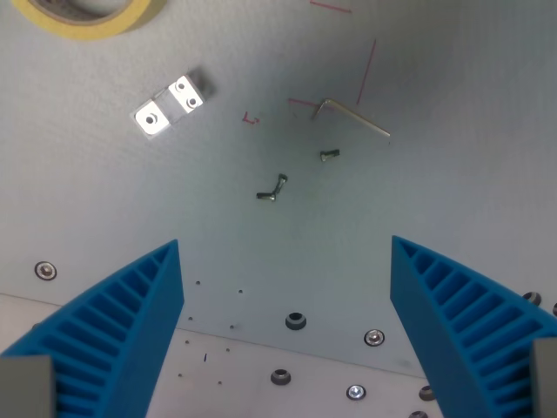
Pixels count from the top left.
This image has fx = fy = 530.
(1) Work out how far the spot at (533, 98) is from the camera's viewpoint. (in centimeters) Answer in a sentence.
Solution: The estimated depth of the spot at (533, 98) from the camera is 37.8 centimeters.
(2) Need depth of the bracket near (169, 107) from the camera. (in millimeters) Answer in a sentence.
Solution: The distance from the camera to the bracket near (169, 107) is 364 millimeters.
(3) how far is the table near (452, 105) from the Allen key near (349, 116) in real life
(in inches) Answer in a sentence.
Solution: Measured in 3D, the distance from the Allen key near (349, 116) to the table near (452, 105) is 2.9 inches.
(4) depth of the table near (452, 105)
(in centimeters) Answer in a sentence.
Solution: In this image, the depth of the table near (452, 105) is roughly 37.9 centimeters.
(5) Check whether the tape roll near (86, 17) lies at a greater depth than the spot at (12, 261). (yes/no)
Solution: no
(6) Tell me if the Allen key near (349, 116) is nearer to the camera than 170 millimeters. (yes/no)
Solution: no
